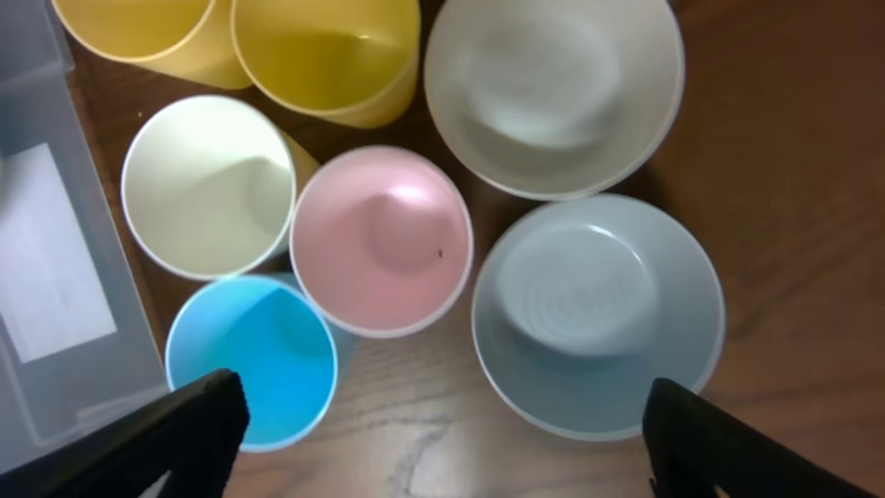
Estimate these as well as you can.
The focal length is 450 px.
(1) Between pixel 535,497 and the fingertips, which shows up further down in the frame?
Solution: Pixel 535,497.
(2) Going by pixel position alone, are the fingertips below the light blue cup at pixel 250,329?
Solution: Yes.
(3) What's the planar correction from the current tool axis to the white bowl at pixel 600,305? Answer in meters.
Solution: Right: 0.092 meters, down: 0.065 meters.
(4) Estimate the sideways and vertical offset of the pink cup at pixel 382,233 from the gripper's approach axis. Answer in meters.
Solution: Left: 0.034 meters, down: 0.031 meters.
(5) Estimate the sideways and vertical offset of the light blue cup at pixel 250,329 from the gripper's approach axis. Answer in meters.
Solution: Left: 0.104 meters, down: 0.073 meters.
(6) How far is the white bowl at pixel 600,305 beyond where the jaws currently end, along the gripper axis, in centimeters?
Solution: 14.8 centimeters.
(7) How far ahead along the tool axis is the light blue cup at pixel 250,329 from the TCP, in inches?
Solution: 5.2 inches.
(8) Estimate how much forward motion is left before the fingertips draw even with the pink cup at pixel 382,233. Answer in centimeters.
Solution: 17.2 centimeters.
